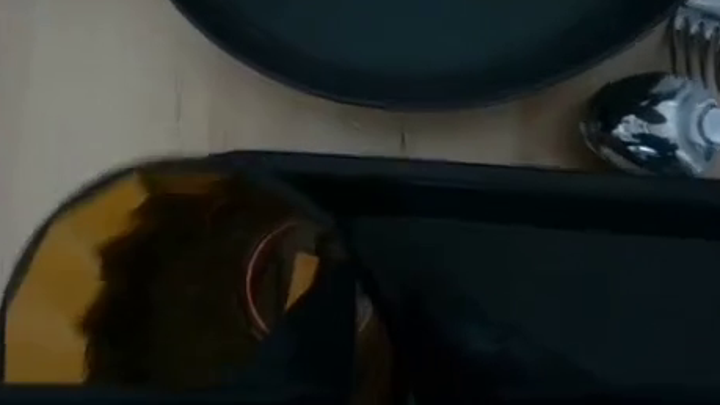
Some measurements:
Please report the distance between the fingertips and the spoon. Close to 0.136 m.
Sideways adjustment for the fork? It comes to 0.137 m to the right.
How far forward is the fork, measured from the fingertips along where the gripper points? The fork is 0.122 m ahead.
